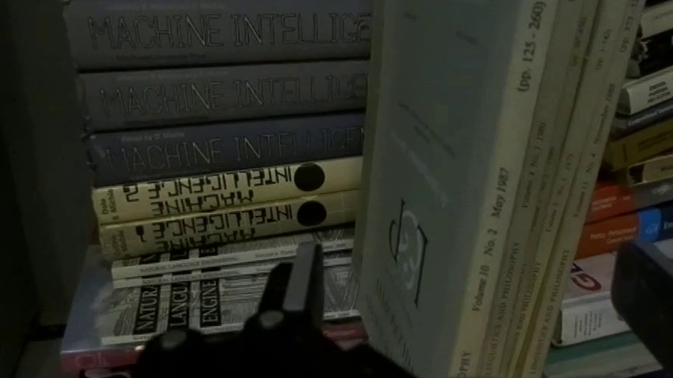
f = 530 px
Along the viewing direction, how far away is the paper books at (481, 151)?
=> ~21.7 centimetres
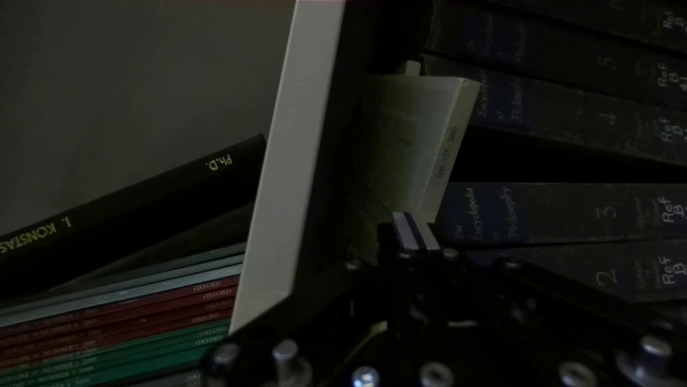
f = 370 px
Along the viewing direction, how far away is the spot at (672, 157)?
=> ~30.0 centimetres
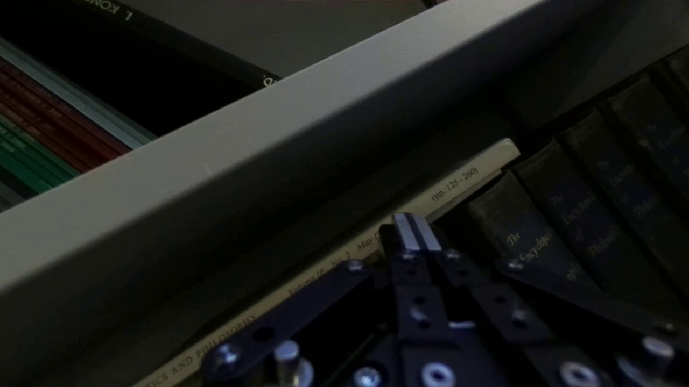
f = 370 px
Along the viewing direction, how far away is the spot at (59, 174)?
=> ~24.8 centimetres
